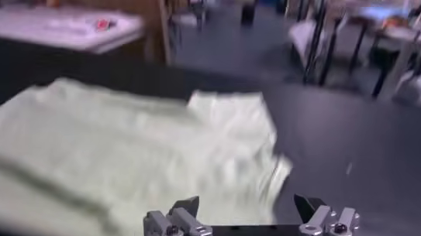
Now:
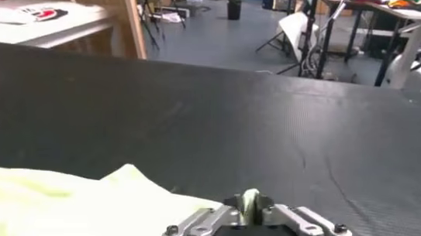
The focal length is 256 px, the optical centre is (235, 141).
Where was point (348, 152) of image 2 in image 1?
[312, 133]
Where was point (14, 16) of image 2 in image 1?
[78, 28]
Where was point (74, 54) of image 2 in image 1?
[131, 61]
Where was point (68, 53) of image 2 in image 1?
[127, 60]
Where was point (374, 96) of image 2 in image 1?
[341, 101]
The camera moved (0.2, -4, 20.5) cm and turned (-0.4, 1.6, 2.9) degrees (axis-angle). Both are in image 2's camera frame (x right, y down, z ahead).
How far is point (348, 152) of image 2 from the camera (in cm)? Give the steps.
Same point in image 1: (312, 133)
Lens distortion: small
Without the rotation = (312, 133) rotated by (0.4, -1.6, -2.9) degrees = (304, 128)
Parallax in x = 304 - 348 = -44 px
Pixels from centre = 304 - 235 = 69 px
Depth = (focal length · move right - pixels from centre · move ahead) / parallax = (256 · 0.2 - 69 · 20.5) / (-44) = (51.2 - 1414.5) / (-44) = -1363.3 / (-44) = 31.0 cm
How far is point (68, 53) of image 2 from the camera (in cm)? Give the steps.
Same point in image 1: (127, 60)
Lens distortion: small
Without the rotation = (127, 60) rotated by (0.4, -1.6, -2.9) degrees = (114, 63)
Parallax in x = 114 - 68 = 46 px
Pixels from centre = 114 - 235 = -121 px
Depth = (focal length · move right - pixels from centre · move ahead) / parallax = (256 · 0.2 - (-121) · 20.5) / 46 = (51.2 - (-2480.5)) / 46 = 2531.7 / 46 = 55.0 cm
